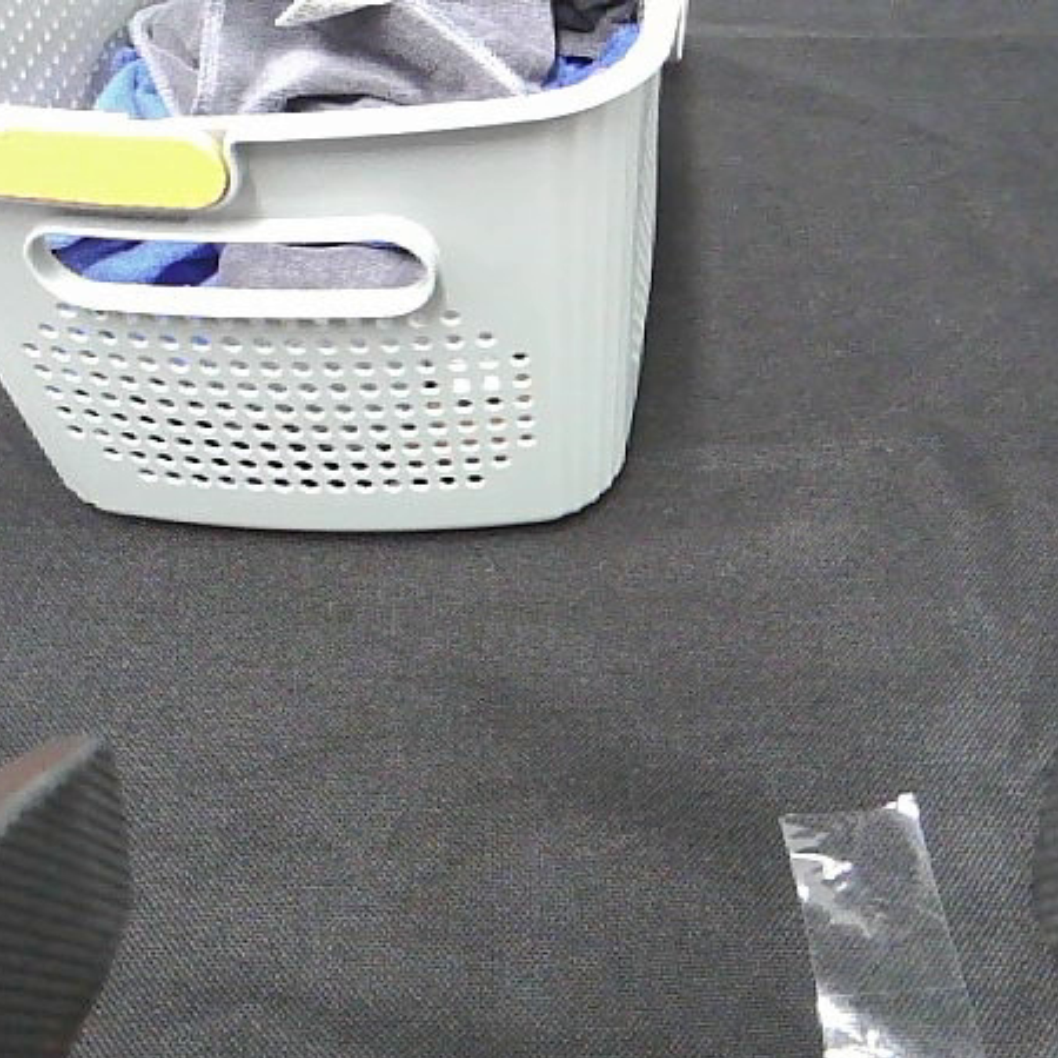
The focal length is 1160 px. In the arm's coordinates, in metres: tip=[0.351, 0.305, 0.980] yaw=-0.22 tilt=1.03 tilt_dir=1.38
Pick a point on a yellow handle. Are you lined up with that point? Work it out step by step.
Yellow handle: at (38, 153)
Spot straight below the gripper: below the image
Error right in the image ≈ -0.145 m
Error up in the image ≈ 0.214 m
Image right, in the arm's axes = (cos(yaw), sin(yaw)) = (cos(-0.22), sin(-0.22)) = (0.976, -0.218)
Image up, in the arm's axes = (-sin(yaw), cos(yaw)) = (0.218, 0.976)
Move = error right × image right + error up × image up = -0.145 × (0.976, -0.218) + 0.214 × (0.218, 0.976) = (-0.095, 0.240) m
New position = tip + move = (0.351, 0.305) + (-0.095, 0.240) = (0.256, 0.545) m
Length of the move = √((-0.095)² + 0.240²) = 0.258 m
Lined up (within 0.02 m)? 0.258 ≥ 0.02, so no
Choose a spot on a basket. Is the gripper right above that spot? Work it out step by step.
Basket: at (327, 353)
Spot straight below the gripper: below the image
Error right in the image ≈ -0.086 m
Error up in the image ≈ 0.219 m
Image right, in the arm's axes = (cos(yaw), sin(yaw)) = (cos(-0.22), sin(-0.22)) = (0.976, -0.218)
Image up, in the arm's axes = (-sin(yaw), cos(yaw)) = (0.218, 0.976)
Move = error right × image right + error up × image up = -0.086 × (0.976, -0.218) + 0.219 × (0.218, 0.976) = (-0.036, 0.232) m
New position = tip + move = (0.351, 0.305) + (-0.036, 0.232) = (0.315, 0.537) m
Length of the move = √((-0.036)² + 0.232²) = 0.235 m
Lined up (within 0.02 m)? 0.235 ≥ 0.02, so no
